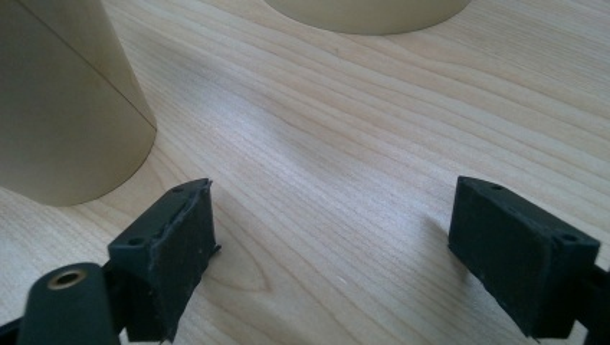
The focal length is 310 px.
What's the distance from my viewpoint to point (64, 201)? A rough figure will do. It's 4 in away.
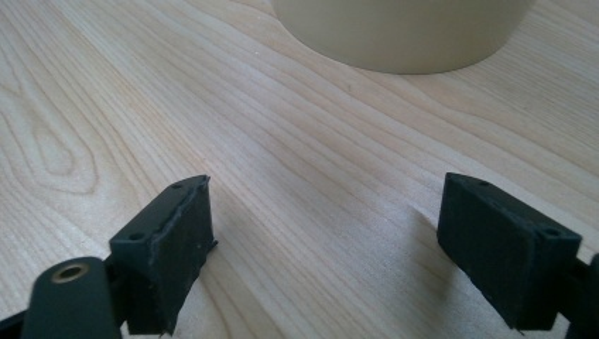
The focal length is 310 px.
What's the distance from my viewpoint to point (557, 14)? A rough figure will do. It's 6 in away.
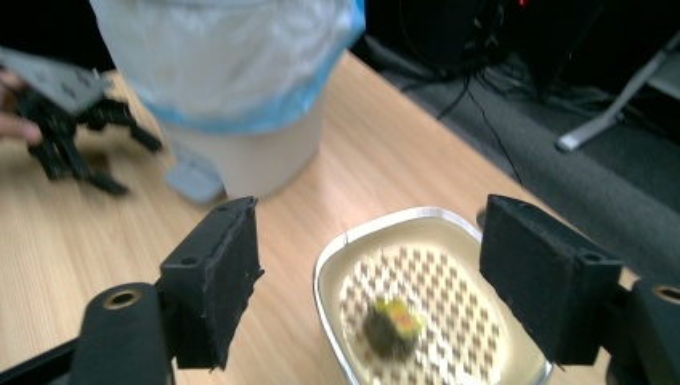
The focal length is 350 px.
What's the distance from my viewpoint to point (292, 356)? A rough figure will do. It's 13 in away.
